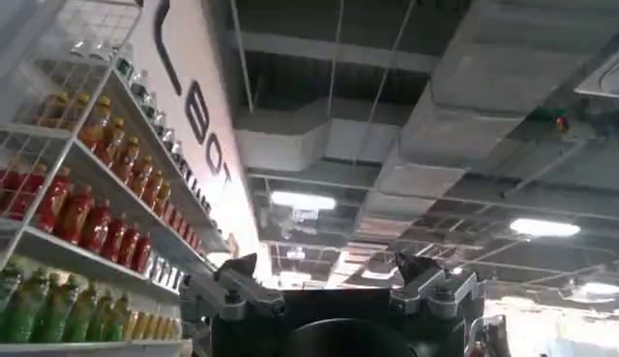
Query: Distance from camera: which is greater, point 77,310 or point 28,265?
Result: point 77,310
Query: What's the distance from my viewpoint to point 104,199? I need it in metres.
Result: 0.894 m
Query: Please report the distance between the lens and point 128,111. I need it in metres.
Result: 0.906 m
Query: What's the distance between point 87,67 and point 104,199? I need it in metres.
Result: 0.349 m
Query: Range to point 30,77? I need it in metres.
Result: 0.774 m
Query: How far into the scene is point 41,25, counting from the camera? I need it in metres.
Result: 0.809 m
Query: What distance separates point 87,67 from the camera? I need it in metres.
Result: 0.779 m
